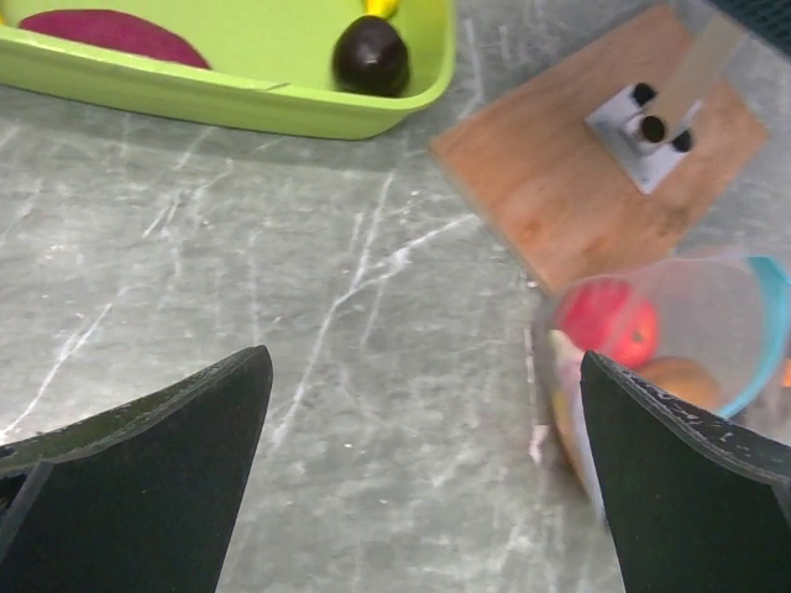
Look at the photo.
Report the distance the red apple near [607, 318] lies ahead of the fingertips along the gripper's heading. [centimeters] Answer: 15.4 cm
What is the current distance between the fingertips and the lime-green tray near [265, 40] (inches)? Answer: 15.2 in
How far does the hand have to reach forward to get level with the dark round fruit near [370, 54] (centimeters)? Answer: 31.2 cm
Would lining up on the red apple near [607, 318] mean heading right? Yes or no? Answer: Yes
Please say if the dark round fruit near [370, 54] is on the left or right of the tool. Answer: Left
